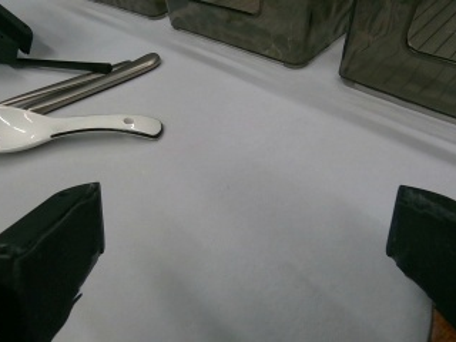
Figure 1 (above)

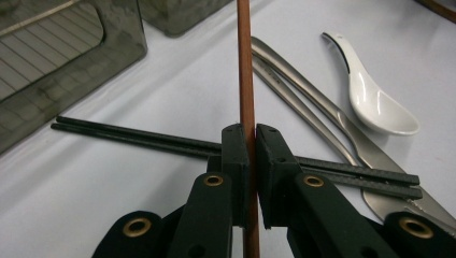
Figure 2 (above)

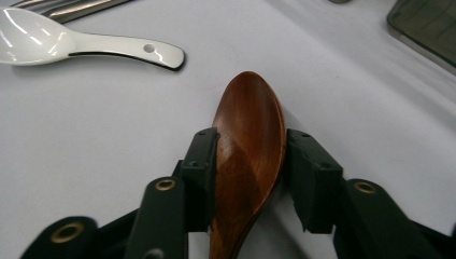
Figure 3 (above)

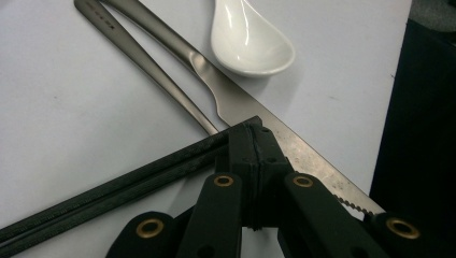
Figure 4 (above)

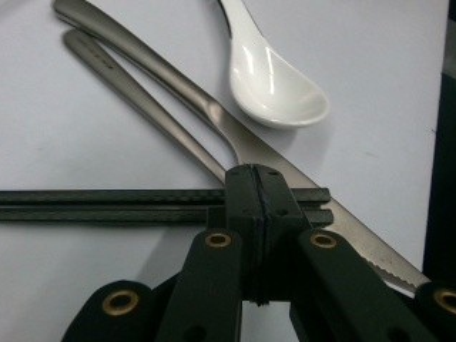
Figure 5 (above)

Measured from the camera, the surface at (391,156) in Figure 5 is 15.2 cm away.
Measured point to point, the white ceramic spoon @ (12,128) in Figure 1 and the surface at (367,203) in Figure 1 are 21.5 cm apart.
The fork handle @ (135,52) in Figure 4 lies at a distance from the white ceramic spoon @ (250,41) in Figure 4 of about 6.3 cm.
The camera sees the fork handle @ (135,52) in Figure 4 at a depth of 12.7 cm.
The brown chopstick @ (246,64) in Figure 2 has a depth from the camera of 11.0 cm.
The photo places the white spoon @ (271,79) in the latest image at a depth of 15.2 cm.
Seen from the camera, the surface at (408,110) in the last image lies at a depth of 17.0 cm.
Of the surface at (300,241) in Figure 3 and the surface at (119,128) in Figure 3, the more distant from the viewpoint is the surface at (119,128) in Figure 3.
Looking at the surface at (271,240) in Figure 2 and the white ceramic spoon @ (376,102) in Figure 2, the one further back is the white ceramic spoon @ (376,102) in Figure 2.
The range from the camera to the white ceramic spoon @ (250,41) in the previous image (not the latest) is 12.8 cm.
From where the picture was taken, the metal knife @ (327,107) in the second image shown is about 17.9 cm away.
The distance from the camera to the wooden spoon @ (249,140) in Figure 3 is 9.2 cm.
